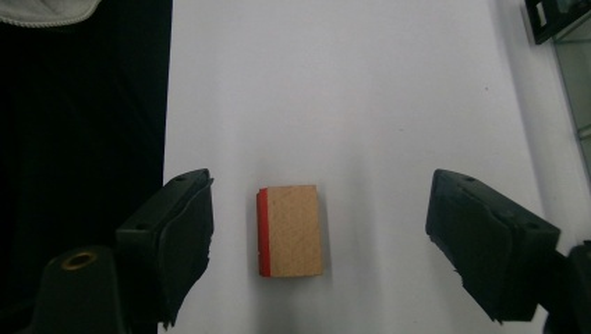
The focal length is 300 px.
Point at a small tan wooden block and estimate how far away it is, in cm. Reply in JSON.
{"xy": [293, 230], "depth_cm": 12.0}
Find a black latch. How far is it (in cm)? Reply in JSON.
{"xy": [551, 18], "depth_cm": 13.4}
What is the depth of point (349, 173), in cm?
13.9
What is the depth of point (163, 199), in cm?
7.4
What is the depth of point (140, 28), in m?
0.277
